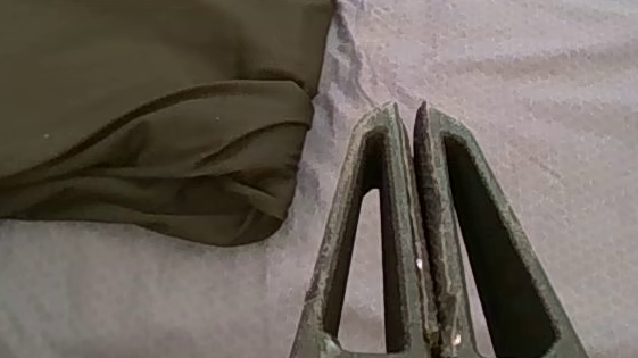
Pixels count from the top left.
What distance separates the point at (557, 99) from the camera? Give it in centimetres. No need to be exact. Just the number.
46
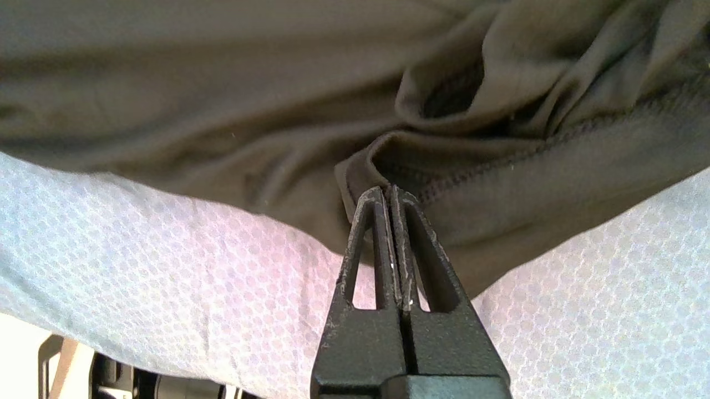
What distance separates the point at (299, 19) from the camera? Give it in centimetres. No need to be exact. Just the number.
14
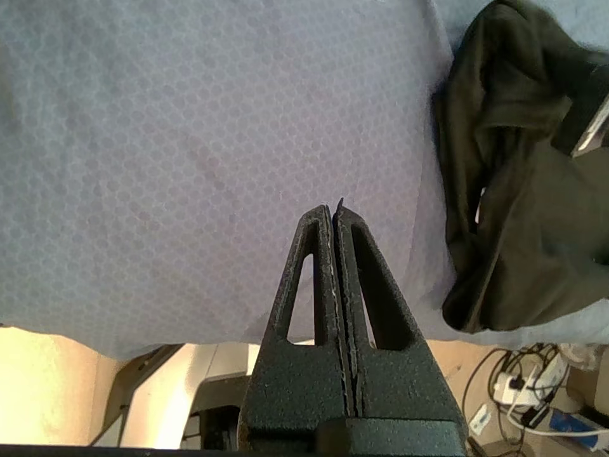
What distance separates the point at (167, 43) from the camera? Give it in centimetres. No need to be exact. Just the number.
22
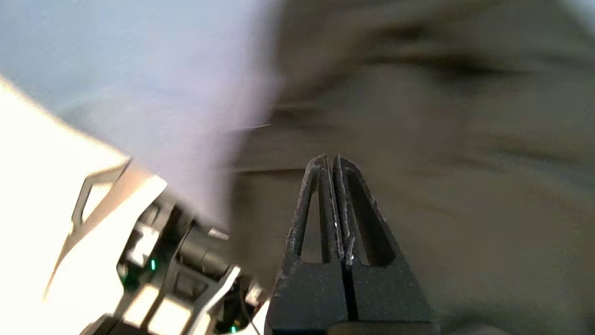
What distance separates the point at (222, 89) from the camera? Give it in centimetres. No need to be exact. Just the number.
21
